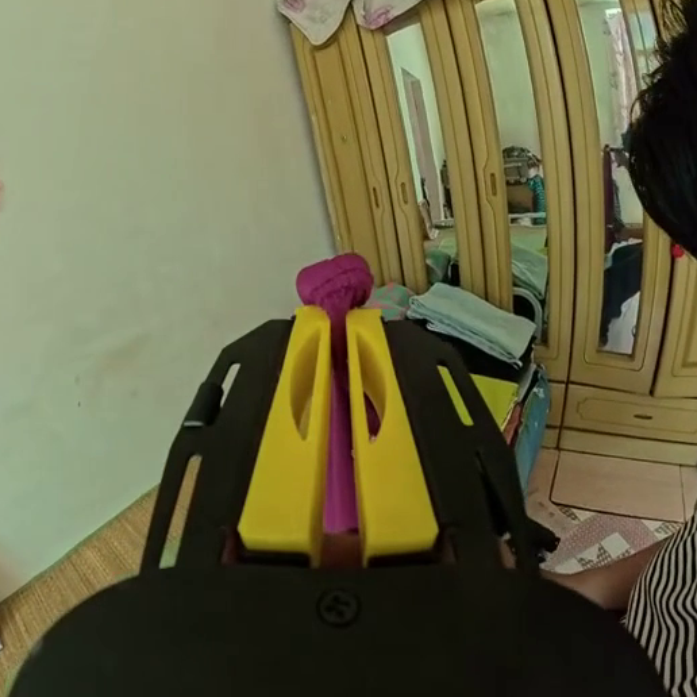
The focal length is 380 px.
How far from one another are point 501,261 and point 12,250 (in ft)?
6.29

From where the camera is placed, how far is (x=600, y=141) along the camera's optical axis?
3.794 ft

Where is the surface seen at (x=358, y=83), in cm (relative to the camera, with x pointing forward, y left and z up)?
(151.3, -5.5, 123.6)

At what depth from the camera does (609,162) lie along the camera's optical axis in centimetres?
118.4

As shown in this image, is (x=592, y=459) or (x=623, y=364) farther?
(x=592, y=459)

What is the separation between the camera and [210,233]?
146.7cm

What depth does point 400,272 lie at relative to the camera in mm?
1918

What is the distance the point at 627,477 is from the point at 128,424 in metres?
2.51

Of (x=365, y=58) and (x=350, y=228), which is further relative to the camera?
(x=350, y=228)

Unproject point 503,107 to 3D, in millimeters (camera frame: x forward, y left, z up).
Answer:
(1319, -660, 995)

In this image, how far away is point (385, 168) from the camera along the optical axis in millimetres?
1677

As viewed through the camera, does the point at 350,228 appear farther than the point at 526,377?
Yes

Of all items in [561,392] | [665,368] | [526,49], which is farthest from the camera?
[561,392]

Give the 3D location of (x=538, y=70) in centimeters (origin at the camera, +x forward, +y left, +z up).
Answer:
(112.6, -75.5, 106.2)

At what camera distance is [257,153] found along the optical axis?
5.236 feet

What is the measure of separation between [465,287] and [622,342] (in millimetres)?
815

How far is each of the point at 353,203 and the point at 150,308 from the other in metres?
1.14

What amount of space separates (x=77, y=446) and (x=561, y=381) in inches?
85.59

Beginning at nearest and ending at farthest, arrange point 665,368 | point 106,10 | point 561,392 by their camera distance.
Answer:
1. point 106,10
2. point 665,368
3. point 561,392

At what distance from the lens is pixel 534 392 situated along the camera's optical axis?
1542 millimetres

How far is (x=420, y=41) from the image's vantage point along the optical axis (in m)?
1.33

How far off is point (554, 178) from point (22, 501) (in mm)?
2308

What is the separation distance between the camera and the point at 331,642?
4.6cm
